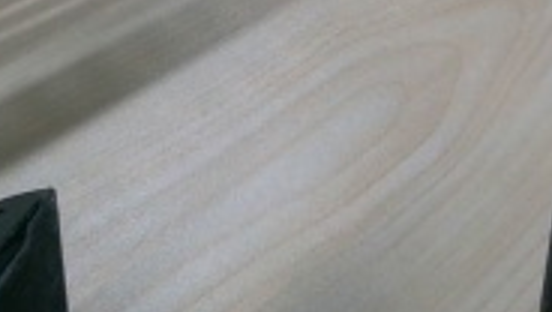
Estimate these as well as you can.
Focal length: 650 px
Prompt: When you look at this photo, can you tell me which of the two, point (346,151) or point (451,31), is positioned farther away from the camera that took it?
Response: point (451,31)

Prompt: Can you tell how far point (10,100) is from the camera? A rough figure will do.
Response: 13 cm

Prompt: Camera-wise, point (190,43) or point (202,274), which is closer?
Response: point (202,274)

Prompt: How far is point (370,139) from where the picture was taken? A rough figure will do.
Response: 15 cm

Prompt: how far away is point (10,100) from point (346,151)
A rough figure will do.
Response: 7 cm

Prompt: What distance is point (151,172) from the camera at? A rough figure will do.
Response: 13 cm

